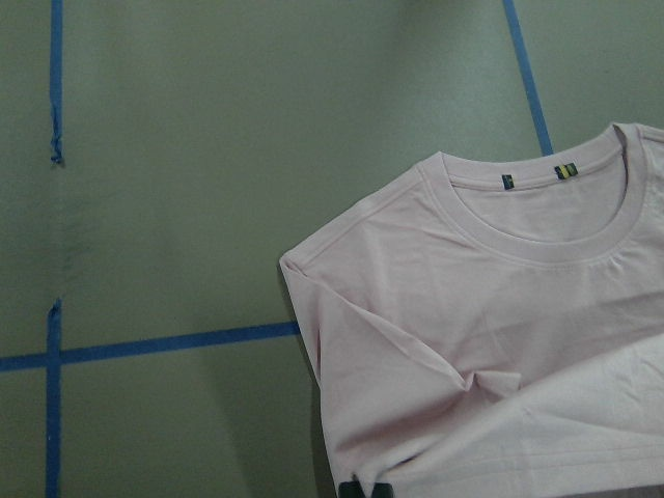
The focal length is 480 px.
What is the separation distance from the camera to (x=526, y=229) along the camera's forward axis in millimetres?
325

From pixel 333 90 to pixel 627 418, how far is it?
27.8 centimetres

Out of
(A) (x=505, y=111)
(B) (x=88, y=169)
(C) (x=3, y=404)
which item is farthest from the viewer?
(A) (x=505, y=111)

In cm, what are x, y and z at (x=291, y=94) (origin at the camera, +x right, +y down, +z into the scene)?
(-3.0, -11.3, 34.8)

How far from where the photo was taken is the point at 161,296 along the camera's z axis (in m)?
0.305

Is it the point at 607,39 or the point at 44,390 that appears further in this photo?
the point at 607,39

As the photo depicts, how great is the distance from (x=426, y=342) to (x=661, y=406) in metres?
0.133

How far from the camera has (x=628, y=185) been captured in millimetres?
336

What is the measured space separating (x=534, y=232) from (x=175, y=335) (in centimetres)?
24.3

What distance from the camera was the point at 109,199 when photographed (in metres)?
0.322

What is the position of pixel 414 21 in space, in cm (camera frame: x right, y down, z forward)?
(6.3, -17.6, 36.9)

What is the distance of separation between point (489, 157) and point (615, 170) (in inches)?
3.53

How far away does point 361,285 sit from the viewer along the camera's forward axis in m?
0.309

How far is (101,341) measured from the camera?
0.972 feet

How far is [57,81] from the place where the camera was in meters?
0.345

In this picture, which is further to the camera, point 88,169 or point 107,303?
point 88,169

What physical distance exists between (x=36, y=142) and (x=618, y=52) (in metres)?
0.431

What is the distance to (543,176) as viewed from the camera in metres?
0.336

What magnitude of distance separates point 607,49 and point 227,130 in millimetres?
293

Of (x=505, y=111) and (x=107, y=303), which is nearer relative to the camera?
(x=107, y=303)

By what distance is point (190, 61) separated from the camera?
0.353m

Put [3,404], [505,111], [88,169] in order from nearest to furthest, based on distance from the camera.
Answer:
[3,404] → [88,169] → [505,111]

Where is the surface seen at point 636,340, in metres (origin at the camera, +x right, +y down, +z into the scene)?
(0.180, 0.053, 0.285)
